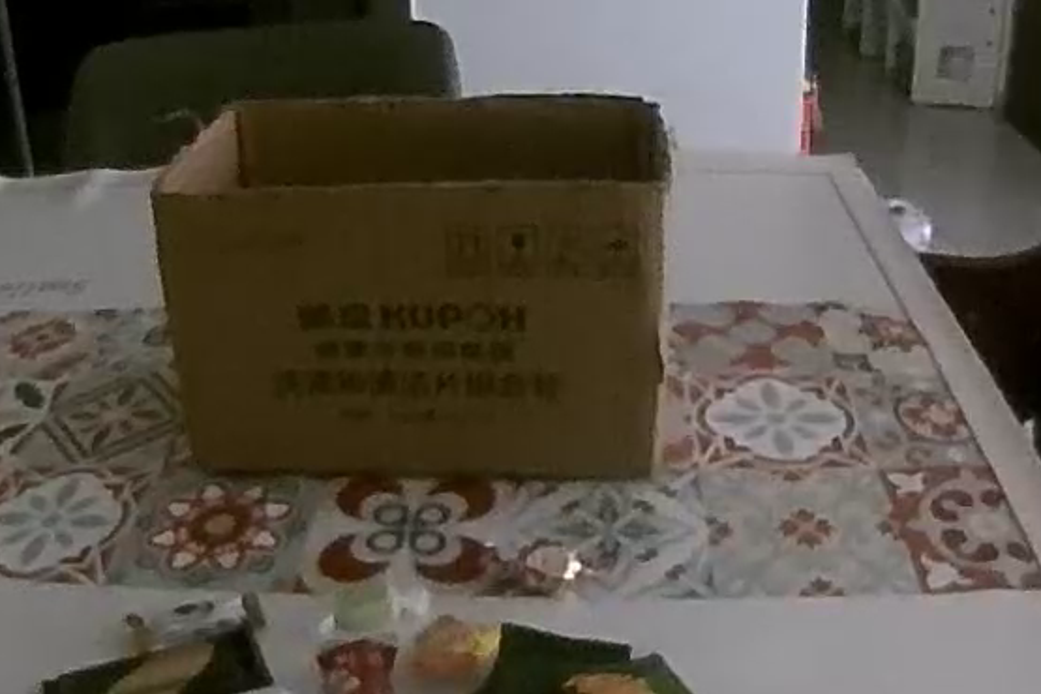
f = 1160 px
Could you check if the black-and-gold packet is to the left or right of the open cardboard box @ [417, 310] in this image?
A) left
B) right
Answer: A
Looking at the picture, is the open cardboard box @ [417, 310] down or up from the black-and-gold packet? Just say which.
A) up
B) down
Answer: A
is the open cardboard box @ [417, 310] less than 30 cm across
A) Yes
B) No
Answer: A
